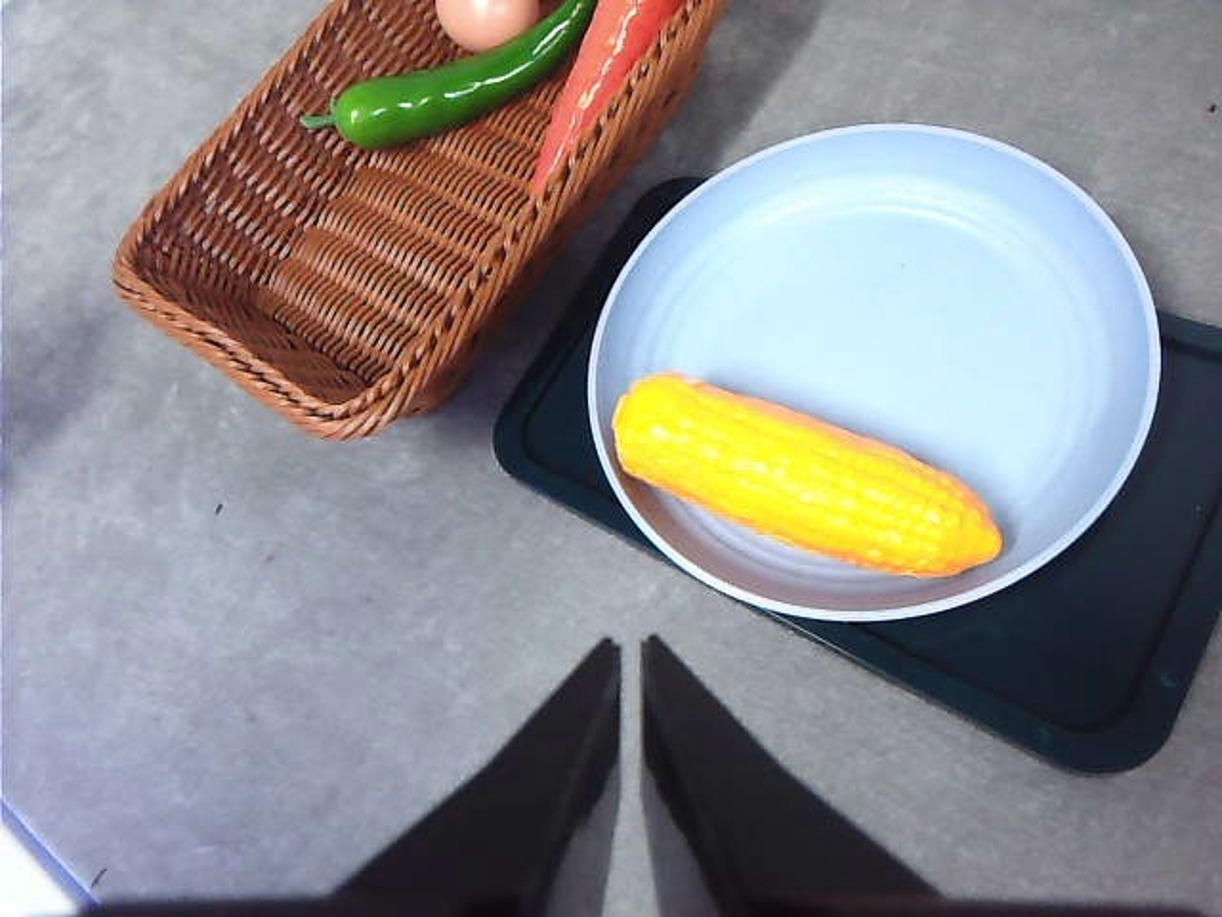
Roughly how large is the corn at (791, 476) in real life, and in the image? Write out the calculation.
Actual size ≈ 13.4 cm
Edges: (616, 414), (999, 551)
Apparent size = √((999 - 616)² + (551 - 414)²) = 407 px
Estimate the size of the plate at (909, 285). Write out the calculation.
Actual size ≈ 19.4 cm
Edges: (589, 372), (1158, 372)
Apparent size = 1158 - 589 = 569 px
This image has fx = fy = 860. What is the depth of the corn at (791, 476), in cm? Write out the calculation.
Distance from the camera = focal length × actual size / apparent size = 860 × 13.4 / 407 = 28.3 cm
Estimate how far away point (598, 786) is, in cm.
9.2
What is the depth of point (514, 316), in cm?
39.6
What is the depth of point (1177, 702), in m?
0.260
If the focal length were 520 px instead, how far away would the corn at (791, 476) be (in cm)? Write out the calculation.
Distance from the camera = focal length × actual size / apparent size = 520 × 13.4 / 407 = 17.1 cm
